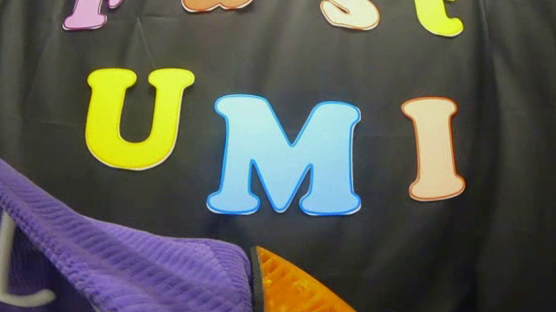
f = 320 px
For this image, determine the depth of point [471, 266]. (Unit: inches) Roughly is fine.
28

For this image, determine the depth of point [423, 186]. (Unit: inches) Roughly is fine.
29

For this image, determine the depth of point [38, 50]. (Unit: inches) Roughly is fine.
32

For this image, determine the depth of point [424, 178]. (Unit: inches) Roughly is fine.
29

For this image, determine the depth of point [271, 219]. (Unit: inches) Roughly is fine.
28

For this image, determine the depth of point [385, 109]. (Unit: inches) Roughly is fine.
29

